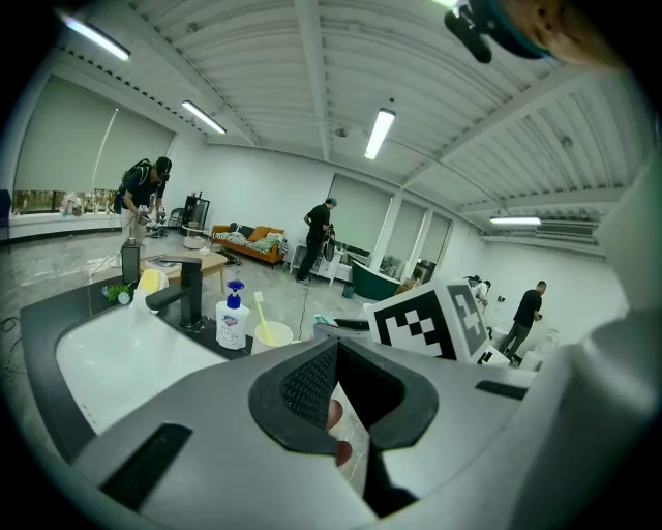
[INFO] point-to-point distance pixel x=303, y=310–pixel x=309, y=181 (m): 2.94
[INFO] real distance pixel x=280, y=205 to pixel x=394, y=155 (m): 2.70
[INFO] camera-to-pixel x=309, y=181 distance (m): 3.44
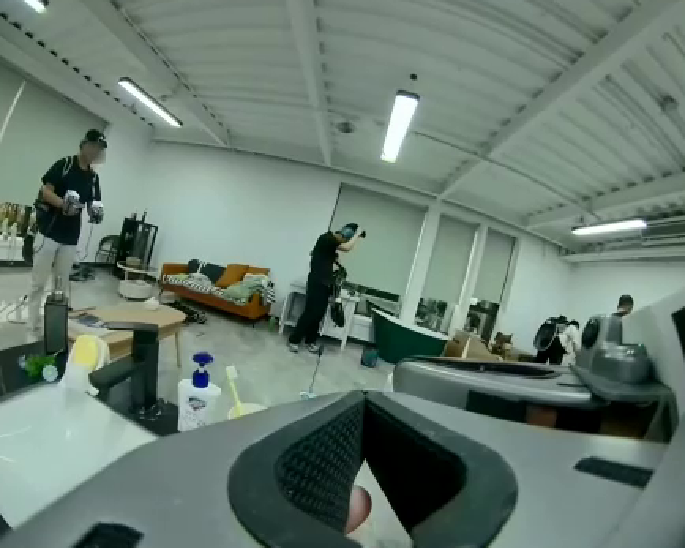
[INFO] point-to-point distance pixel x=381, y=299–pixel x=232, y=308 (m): 2.30
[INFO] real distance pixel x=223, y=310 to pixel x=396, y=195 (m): 3.33
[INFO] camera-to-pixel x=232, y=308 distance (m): 3.14
